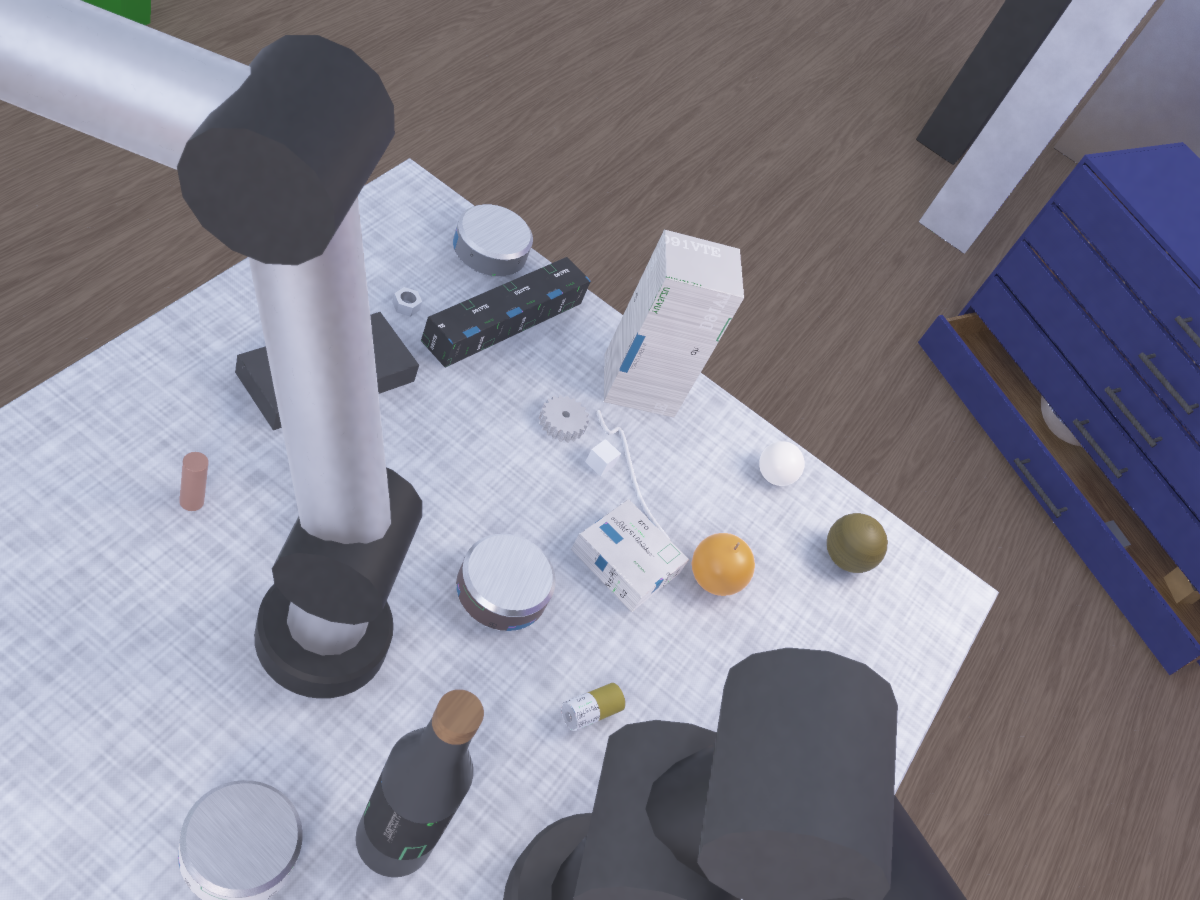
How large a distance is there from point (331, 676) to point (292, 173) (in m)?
0.487

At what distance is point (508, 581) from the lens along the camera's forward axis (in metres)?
1.060

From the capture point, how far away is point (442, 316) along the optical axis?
121.9 cm

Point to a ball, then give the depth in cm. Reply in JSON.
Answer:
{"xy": [781, 463], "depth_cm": 124.3}

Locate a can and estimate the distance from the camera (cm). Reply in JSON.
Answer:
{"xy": [239, 842], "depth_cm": 85.9}

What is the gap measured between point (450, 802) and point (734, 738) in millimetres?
222

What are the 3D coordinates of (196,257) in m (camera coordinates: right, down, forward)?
(-0.719, -0.343, 2.147)

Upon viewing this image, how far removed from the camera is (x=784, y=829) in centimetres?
64.2

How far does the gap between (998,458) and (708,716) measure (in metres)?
1.608

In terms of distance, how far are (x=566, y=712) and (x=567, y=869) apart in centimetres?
16.8

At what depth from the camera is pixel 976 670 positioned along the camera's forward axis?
2.141 metres

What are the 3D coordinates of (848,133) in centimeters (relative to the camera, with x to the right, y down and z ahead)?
(63.1, -80.4, 306.2)

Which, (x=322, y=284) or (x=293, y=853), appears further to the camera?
(x=293, y=853)

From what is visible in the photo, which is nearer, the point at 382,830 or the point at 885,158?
the point at 382,830

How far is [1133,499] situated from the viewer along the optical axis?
235.6 cm

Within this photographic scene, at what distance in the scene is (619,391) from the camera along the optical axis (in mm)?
1257

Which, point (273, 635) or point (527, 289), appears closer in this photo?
point (273, 635)

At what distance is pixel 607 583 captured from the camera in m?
1.129

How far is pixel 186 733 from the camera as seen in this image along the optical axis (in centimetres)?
92.9
